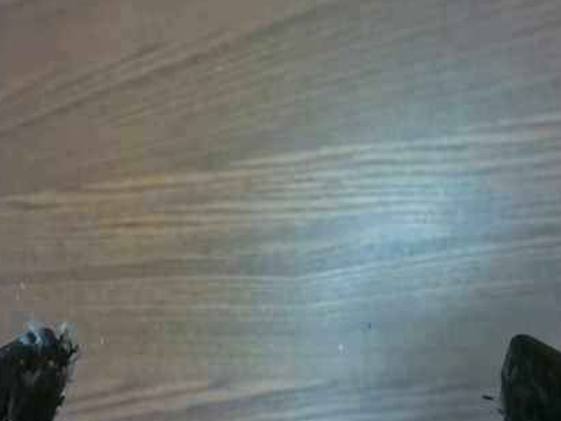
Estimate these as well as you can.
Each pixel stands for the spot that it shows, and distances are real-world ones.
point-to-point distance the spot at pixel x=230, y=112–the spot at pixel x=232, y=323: 17 centimetres.
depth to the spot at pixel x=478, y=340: 28 centimetres.
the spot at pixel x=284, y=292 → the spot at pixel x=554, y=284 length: 17 centimetres.
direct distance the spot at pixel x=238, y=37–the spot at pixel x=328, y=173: 14 centimetres.
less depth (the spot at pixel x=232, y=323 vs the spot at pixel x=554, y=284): The spot at pixel x=554, y=284.
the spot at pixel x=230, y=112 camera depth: 36 centimetres.
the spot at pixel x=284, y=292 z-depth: 32 centimetres.
